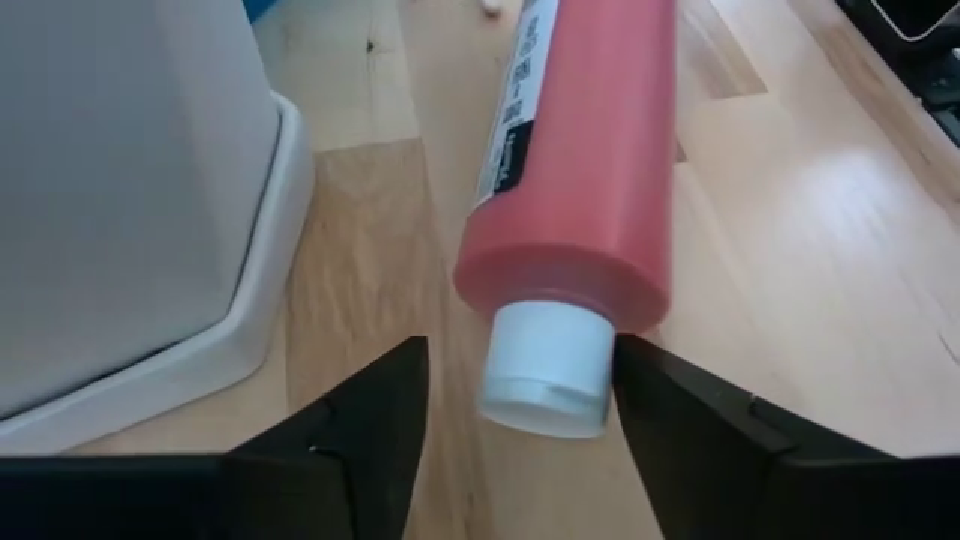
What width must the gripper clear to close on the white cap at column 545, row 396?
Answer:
Best guess: 1.0 in.
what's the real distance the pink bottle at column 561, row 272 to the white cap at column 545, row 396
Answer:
Looks like 1.0 in.
